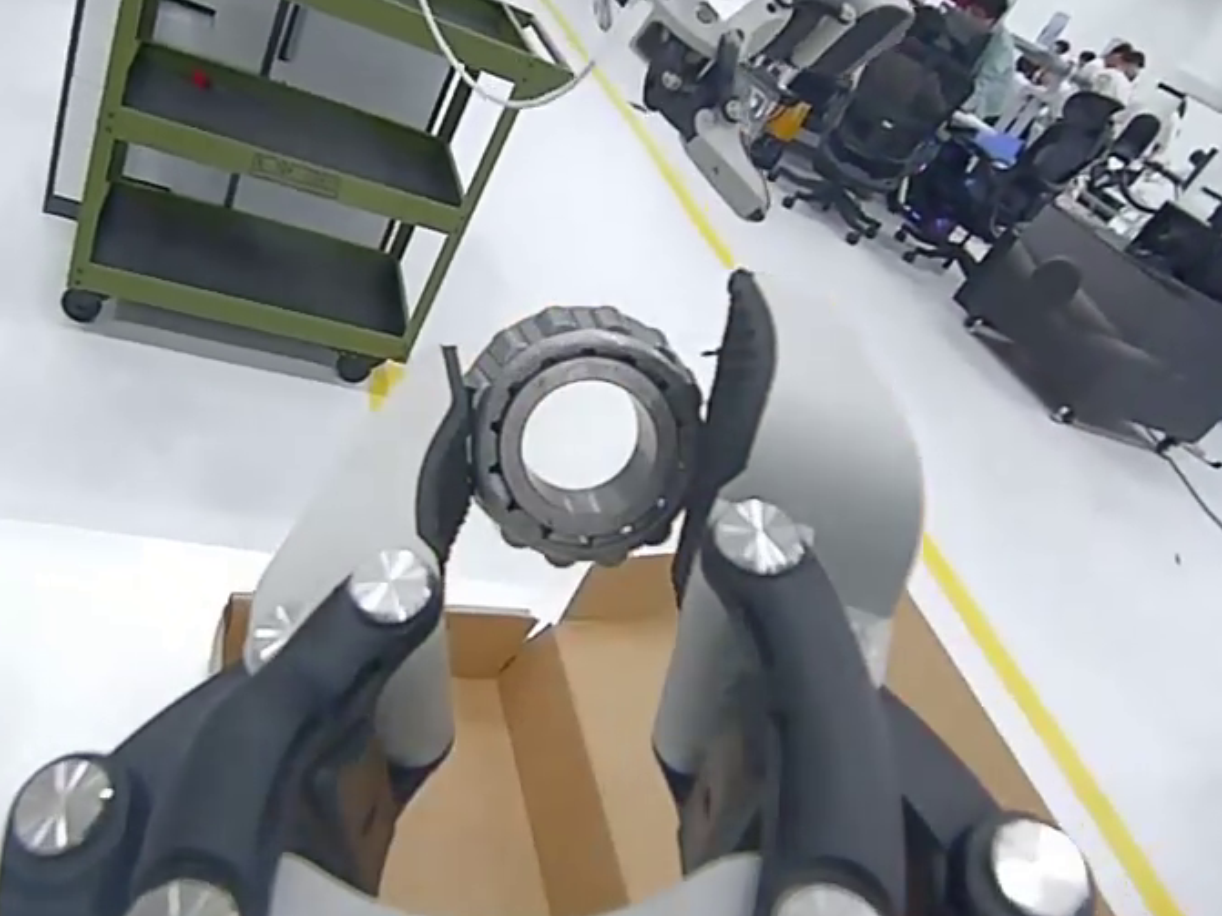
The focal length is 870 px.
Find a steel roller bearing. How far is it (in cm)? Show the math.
Location: (552, 348)
Edge pixels: (581, 309), (591, 562)
Size in the image = √((591 - 581)² + (562 - 309)²) = 253 px
Actual size ≈ 3.6 cm
Distance from the camera = focal length · actual size / size in the image = 870 · 3.6 / 253 = 12.4 cm
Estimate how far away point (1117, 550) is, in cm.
255.5
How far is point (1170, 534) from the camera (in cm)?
280.6
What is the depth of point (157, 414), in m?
1.496
